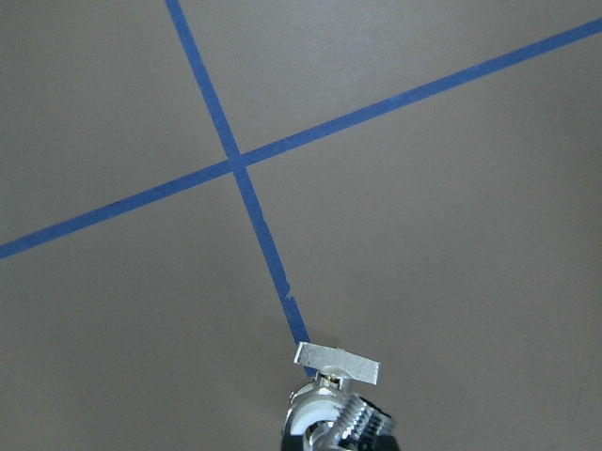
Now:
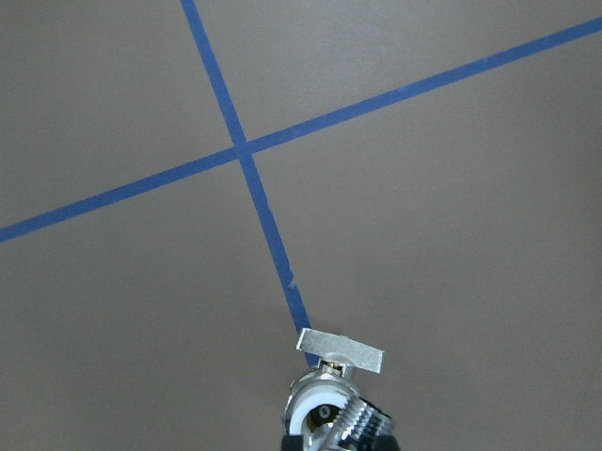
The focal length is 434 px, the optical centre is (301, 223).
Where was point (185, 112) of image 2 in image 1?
[179, 125]
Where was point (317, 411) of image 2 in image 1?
[315, 427]
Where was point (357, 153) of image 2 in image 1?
[351, 163]
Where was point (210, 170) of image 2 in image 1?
[205, 183]
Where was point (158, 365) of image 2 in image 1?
[159, 379]
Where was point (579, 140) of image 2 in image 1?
[571, 146]
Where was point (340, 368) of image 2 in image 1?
[337, 381]
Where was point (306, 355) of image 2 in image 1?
[304, 368]
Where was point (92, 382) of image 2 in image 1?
[94, 397]
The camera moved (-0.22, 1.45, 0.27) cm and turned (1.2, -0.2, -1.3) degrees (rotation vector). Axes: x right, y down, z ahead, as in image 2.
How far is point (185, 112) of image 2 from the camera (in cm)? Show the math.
Match in image 1: (179, 125)
Lens distortion: small
Corrected for the turn = (179, 125) rotated by (-1.2, 0.2, 1.3) degrees = (183, 132)
Disparity in y = 132 - 112 = 20 px
Pixels from centre = 132 - 223 = -91 px
Depth = (focal length * move down - pixels from centre * move ahead) / disparity = (434 * 1.45 - (-91) * 0.27) / 20 = (629.3 - (-24.57)) / 20 = 653.87 / 20 = 32.7 cm
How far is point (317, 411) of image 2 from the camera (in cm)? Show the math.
Match in image 1: (315, 427)
Lens distortion: small
Corrected for the turn = (315, 427) rotated by (-1.2, 0.2, 1.3) degrees = (312, 439)
Disparity in y = 439 - 411 = 28 px
Pixels from centre = 439 - 223 = 216 px
Depth = (focal length * move down - pixels from centre * move ahead) / disparity = (434 * 1.45 - 216 * 0.27) / 28 = (629.3 - 58.32) / 28 = 570.98 / 28 = 20.4 cm
